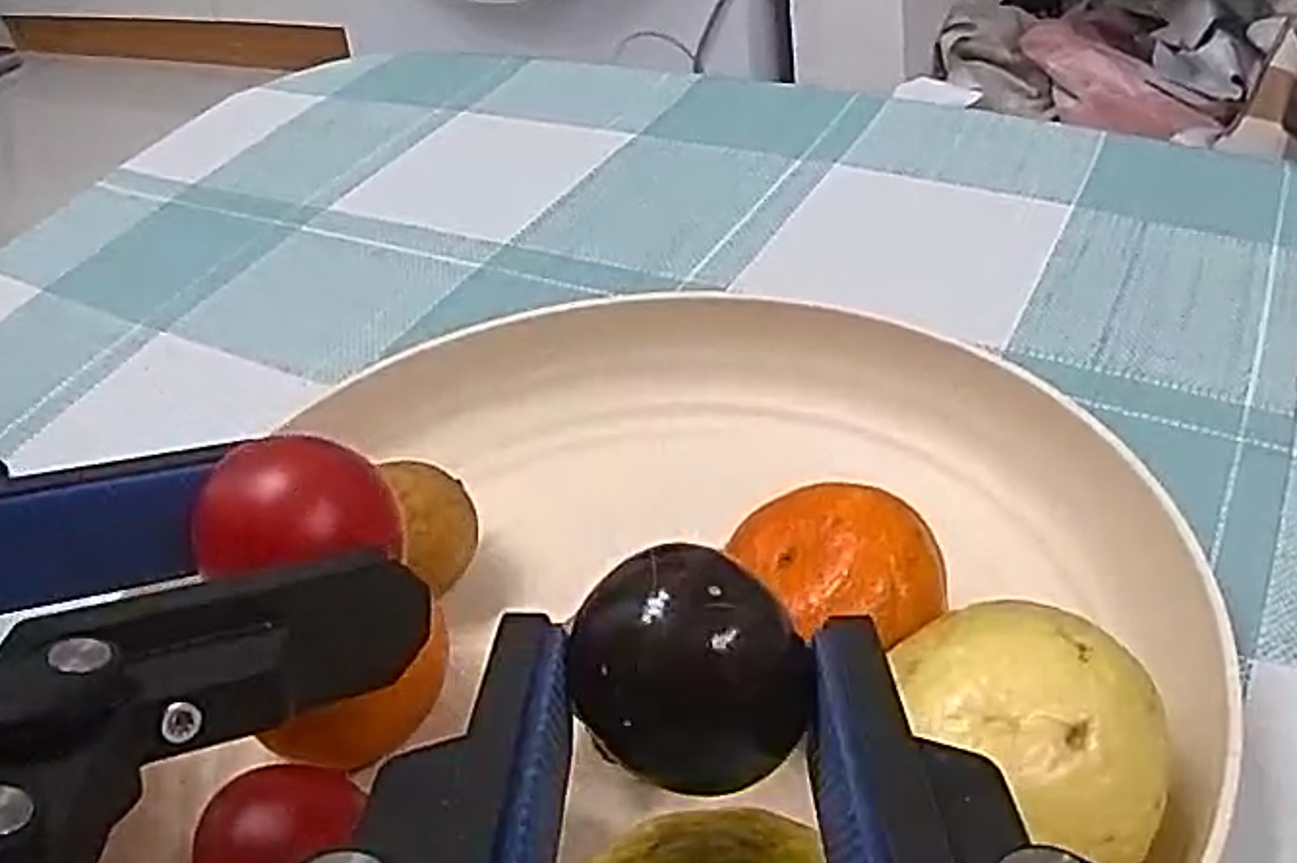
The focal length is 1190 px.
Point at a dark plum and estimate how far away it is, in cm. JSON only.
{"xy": [690, 668], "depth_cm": 11.3}
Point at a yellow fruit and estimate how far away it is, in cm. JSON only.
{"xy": [1046, 736], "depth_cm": 13.7}
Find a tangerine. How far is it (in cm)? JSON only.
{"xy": [837, 558], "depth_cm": 18.1}
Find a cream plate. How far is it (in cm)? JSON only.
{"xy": [628, 386], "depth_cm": 26.5}
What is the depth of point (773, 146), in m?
0.383
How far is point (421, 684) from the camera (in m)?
0.190
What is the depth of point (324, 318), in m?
0.329
